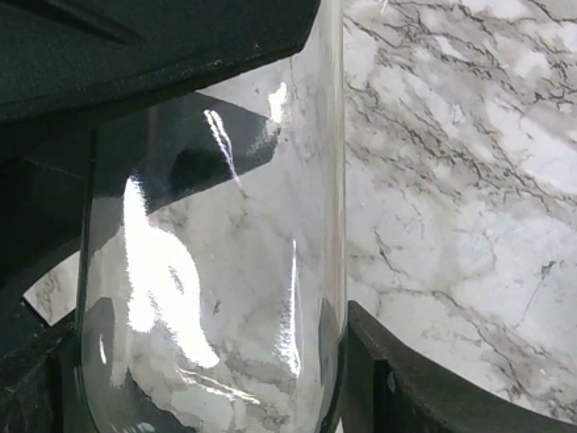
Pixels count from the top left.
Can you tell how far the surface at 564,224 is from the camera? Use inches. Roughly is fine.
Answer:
13 inches
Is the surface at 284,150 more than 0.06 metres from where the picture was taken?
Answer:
yes
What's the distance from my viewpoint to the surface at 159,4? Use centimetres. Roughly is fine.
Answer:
11 centimetres
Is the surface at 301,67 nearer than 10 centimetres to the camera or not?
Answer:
no
